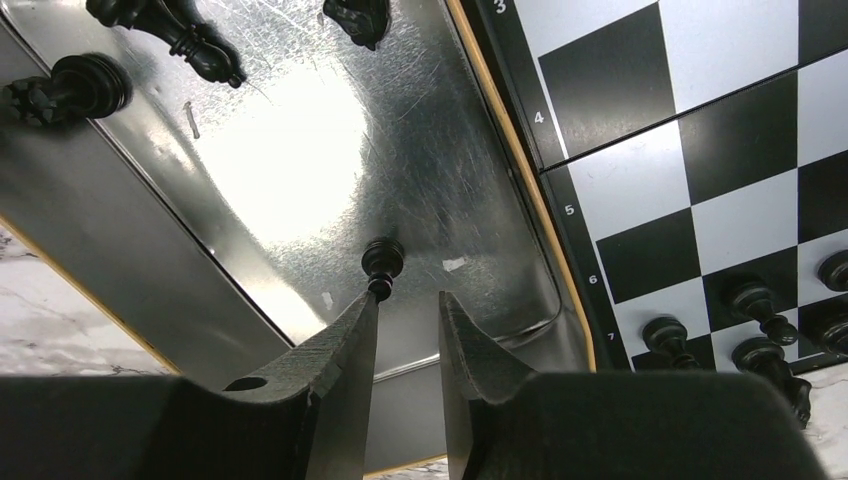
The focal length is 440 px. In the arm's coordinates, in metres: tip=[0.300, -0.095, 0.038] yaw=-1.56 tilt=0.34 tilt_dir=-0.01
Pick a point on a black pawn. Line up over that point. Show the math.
Black pawn: pixel (663, 332)
Where the gripper would land: (408, 264)
Gap right in the image ~ 0.097 m
Gap up in the image ~ -0.019 m
Image right, in the arm's axes = (cos(yaw), sin(yaw)) = (cos(-1.56), sin(-1.56)) = (0.011, -1.000)
Image up, in the arm's axes = (-sin(yaw), cos(yaw)) = (1.000, 0.011)
Move = gap right * image right + gap up * image up = 0.097 * (0.011, -1.000) + (-0.019) * (1.000, 0.011) = (-0.018, -0.097) m
Target = tip + move = (0.300, -0.095) + (-0.018, -0.097) = (0.282, -0.192) m
Distance to move = sqrt((-0.018)**2 + (-0.097)**2) = 0.099 m
Lined up before moving (within 0.02 m)? 0.099 >= 0.02, so no
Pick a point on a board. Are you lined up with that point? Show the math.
Board: pixel (678, 95)
Where the gripper would land: (408, 264)
Gap right in the image ~ 0.077 m
Gap up in the image ~ 0.067 m
Image right, in the arm's axes = (cos(yaw), sin(yaw)) = (cos(-1.56), sin(-1.56)) = (0.011, -1.000)
Image up, in the arm's axes = (-sin(yaw), cos(yaw)) = (1.000, 0.011)
Move = gap right * image right + gap up * image up = 0.077 * (0.011, -1.000) + 0.067 * (1.000, 0.011) = (0.068, -0.076) m
Target = tip + move = (0.300, -0.095) + (0.068, -0.076) = (0.368, -0.171) m
Distance to move = sqrt(0.068**2 + (-0.076)**2) = 0.102 m
Lined up (within 0.02 m)? 0.102 >= 0.02, so no
